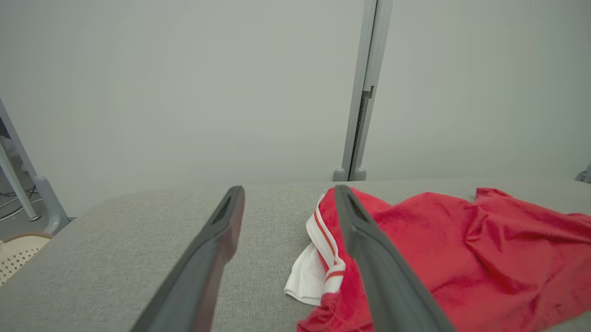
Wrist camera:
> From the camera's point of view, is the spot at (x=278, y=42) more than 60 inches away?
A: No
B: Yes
A
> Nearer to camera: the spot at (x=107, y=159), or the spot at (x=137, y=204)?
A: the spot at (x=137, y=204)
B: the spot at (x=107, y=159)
A
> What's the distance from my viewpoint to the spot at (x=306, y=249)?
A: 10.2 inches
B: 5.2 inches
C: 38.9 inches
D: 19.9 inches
A
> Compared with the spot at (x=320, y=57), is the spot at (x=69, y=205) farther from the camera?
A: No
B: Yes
B
